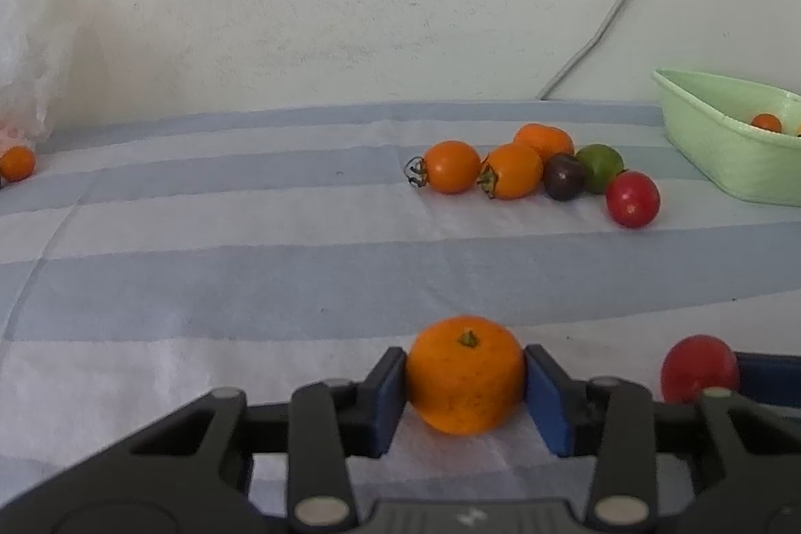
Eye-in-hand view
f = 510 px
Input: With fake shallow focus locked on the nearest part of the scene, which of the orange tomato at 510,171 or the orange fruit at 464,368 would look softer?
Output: The orange tomato
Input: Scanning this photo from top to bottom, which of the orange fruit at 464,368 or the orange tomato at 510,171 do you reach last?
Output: The orange fruit
